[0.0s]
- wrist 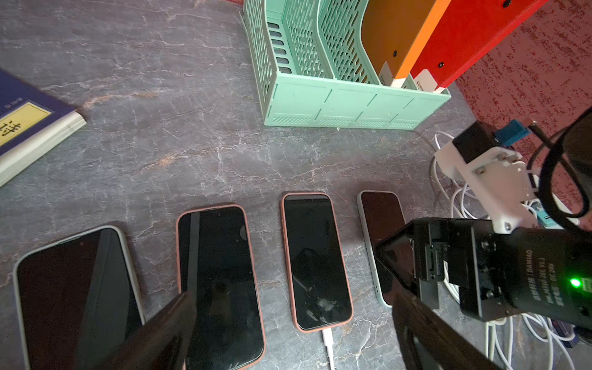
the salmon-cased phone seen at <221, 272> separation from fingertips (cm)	15.0
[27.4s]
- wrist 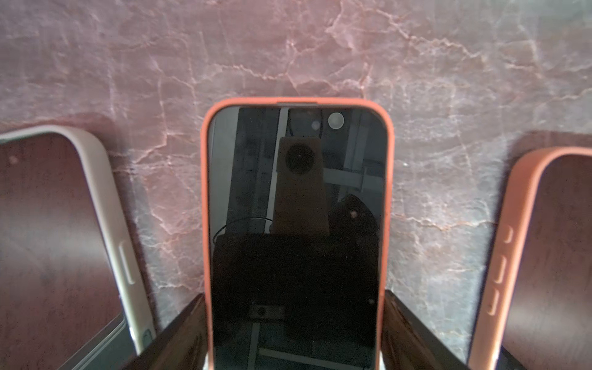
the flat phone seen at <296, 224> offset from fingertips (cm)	right: 0.1, then up: 3.6, then forward: 0.6
